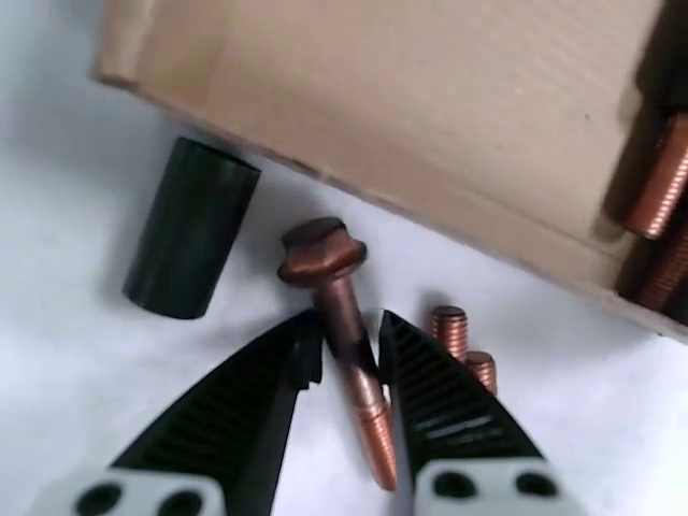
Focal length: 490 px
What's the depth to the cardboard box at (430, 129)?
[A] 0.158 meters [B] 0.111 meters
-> [B] 0.111 meters
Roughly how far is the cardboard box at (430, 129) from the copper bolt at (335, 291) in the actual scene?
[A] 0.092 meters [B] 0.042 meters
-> [B] 0.042 meters
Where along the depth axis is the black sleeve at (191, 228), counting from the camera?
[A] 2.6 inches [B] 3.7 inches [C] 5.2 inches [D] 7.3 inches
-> [B] 3.7 inches
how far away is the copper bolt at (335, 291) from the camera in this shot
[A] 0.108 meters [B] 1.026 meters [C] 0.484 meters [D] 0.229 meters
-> [A] 0.108 meters
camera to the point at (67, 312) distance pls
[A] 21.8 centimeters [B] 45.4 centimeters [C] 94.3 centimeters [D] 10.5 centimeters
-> [D] 10.5 centimeters
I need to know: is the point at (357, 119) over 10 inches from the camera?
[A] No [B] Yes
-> [A] No
